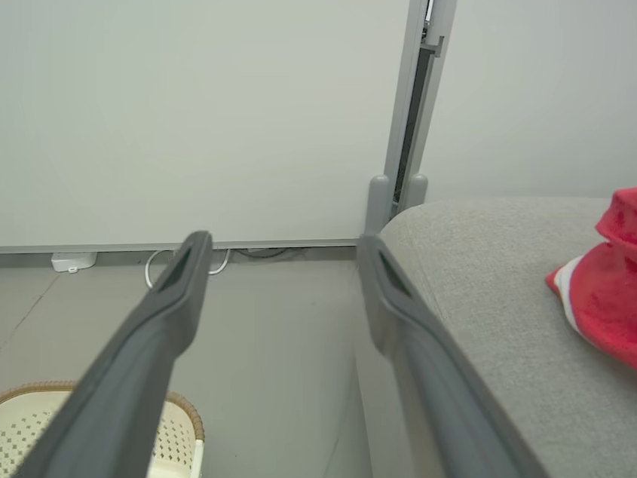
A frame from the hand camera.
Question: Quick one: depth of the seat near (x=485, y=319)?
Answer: About 31.7 cm.

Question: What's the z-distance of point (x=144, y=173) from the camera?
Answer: About 71.0 cm.

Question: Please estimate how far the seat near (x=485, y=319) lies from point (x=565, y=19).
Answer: About 59.1 cm.

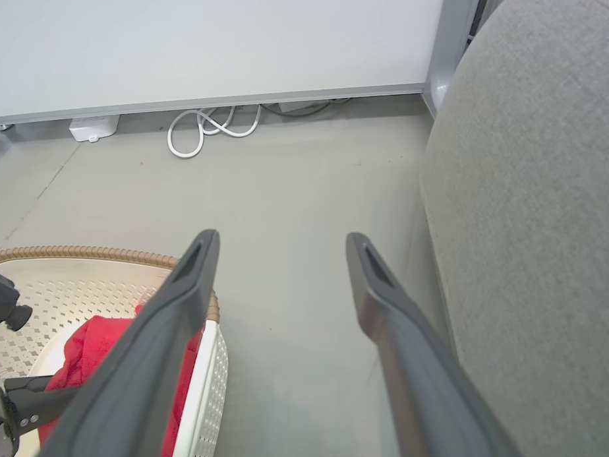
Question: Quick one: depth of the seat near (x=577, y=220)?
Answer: About 14.9 cm.

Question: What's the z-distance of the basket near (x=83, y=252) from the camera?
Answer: About 30.3 cm.

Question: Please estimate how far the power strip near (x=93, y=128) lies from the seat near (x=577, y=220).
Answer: About 81.4 cm.

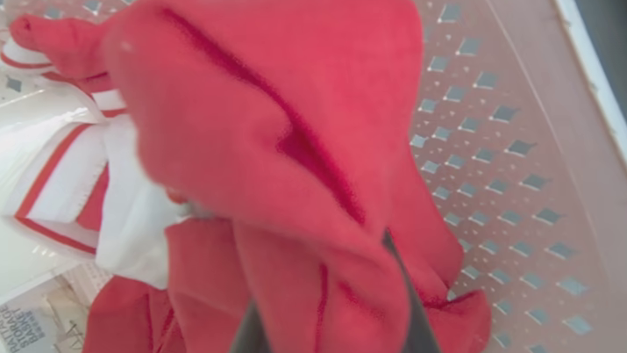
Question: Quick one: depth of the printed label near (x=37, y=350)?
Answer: About 19.4 cm.

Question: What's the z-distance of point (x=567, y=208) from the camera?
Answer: About 12.7 cm.

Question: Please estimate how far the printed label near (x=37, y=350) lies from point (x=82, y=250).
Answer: About 5.1 cm.

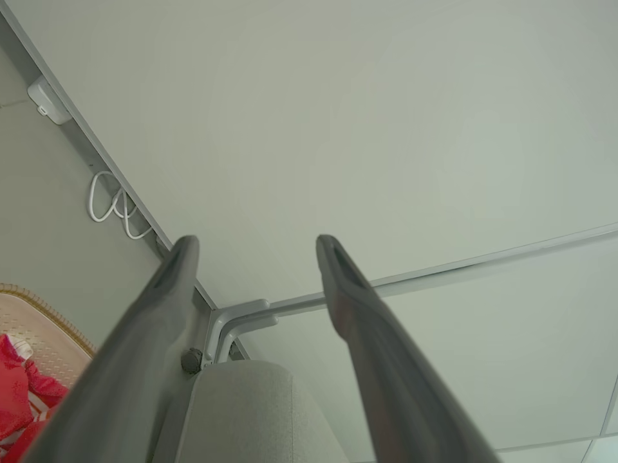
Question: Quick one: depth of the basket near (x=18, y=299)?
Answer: About 33.3 cm.

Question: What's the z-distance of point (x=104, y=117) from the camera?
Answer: About 60.5 cm.

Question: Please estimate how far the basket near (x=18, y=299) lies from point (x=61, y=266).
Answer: About 25.6 cm.

